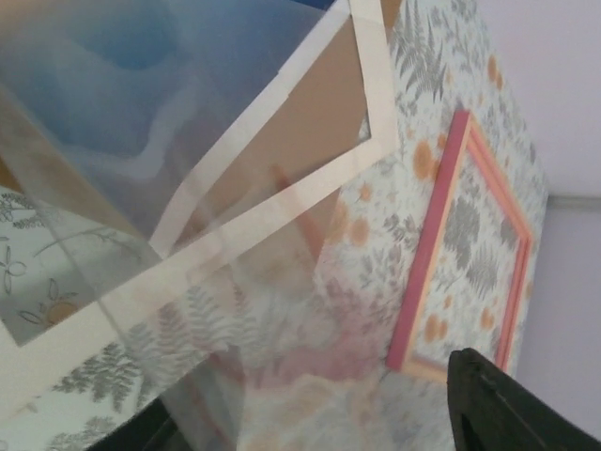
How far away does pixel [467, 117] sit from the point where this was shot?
50.1 centimetres.
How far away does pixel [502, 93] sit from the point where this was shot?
64.6 centimetres.
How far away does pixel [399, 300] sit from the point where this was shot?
45.4 centimetres.
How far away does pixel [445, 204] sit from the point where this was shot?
47.5 centimetres.
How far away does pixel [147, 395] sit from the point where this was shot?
24.5 centimetres.
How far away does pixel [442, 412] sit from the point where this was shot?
57.6 centimetres.
